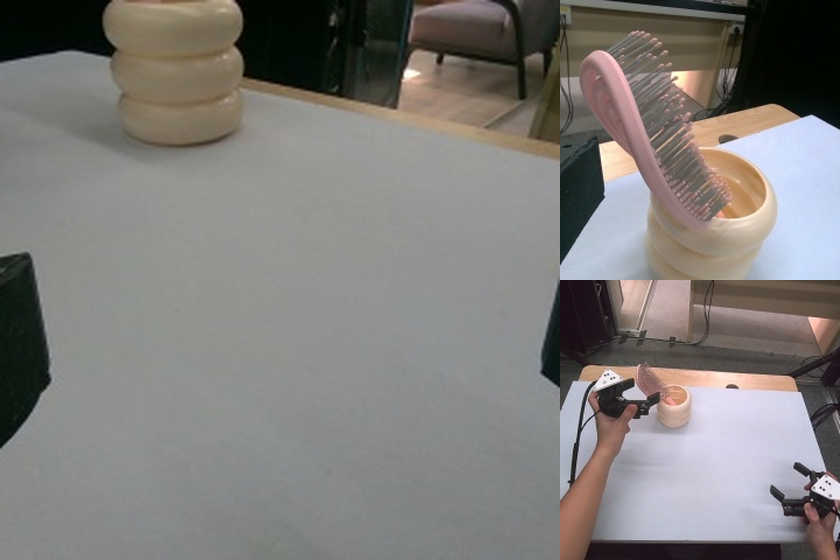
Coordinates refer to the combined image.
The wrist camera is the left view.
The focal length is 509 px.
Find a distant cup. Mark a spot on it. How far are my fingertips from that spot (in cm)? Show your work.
Where the fingertips would meet: pixel (298, 309), depth ≈ 11.2 cm
Distant cup: pixel (176, 73), depth ≈ 35.9 cm
Ahead = object depth − fingertip depth = 35.9 − 11.2 = 24.7 cm
Right of the fingertips ≈ -6.7 cm
Down from the fingertips ≈ -15.3 cm
Total distance = √(ahead² + right² + down²) = √(24.7² + (-6.7)² + (-15.3)²) = 29.8 cm
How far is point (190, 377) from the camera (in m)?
0.197
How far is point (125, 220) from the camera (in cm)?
29.9
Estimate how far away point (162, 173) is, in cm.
35.4
